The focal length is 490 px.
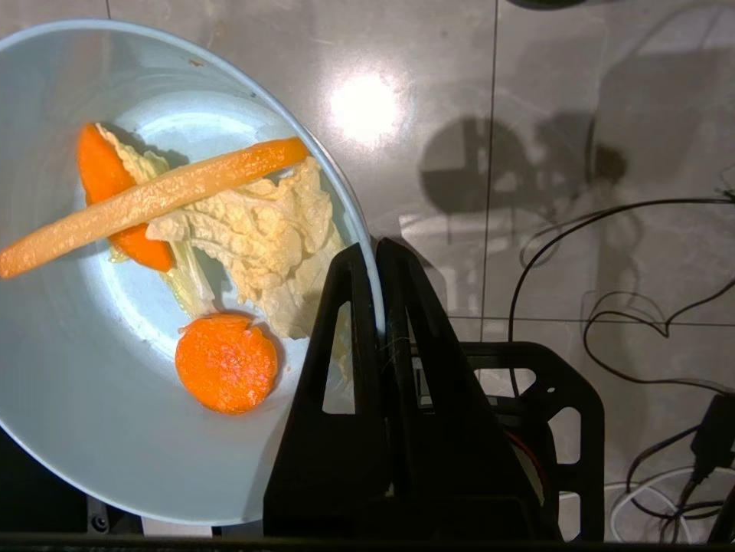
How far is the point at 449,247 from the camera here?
817 mm

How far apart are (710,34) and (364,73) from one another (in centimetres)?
47.2

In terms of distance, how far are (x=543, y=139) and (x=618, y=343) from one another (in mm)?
354

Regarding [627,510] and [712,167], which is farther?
[627,510]

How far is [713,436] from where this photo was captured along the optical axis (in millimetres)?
832

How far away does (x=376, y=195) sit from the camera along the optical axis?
0.806 metres

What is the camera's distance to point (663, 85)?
71.7cm

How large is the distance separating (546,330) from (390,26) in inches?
21.35

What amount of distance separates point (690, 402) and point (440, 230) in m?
0.505

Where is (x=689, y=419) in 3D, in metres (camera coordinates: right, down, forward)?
(0.537, 0.241, 0.853)

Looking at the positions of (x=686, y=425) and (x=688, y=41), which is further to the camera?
(x=686, y=425)

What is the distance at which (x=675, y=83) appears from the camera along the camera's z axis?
2.346ft

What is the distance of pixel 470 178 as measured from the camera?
0.783 metres

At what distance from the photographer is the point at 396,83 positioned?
2.482 feet

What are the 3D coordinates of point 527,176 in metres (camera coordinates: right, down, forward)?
(0.244, -0.152, 0.772)

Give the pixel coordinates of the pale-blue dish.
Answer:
[34, 399]

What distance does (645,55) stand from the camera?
710 millimetres
